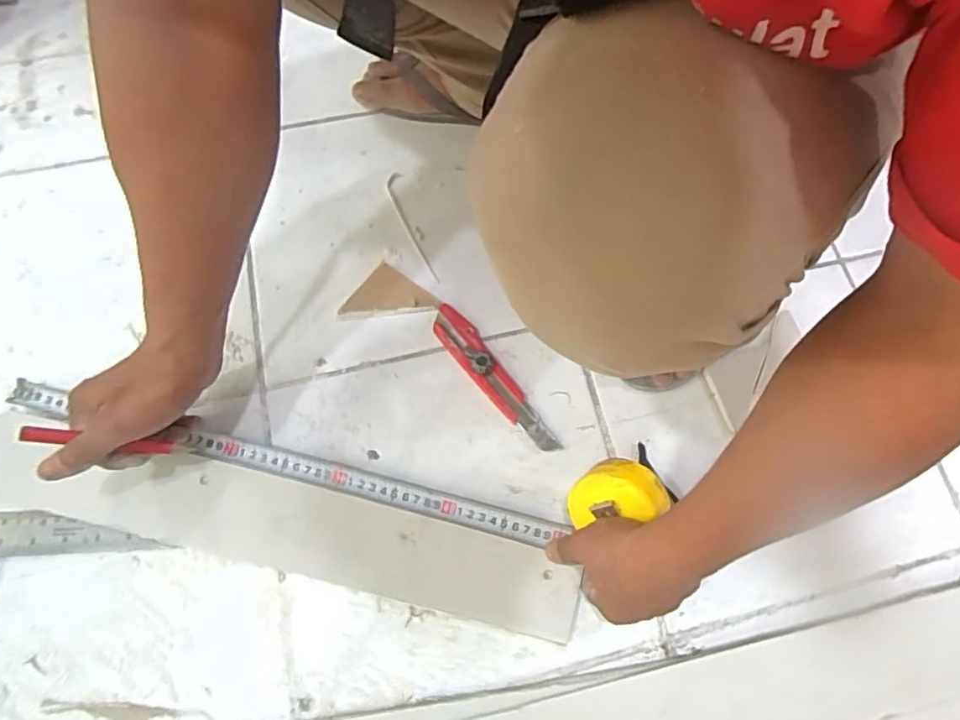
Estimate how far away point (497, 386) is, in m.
0.523
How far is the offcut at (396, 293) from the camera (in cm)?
54.9
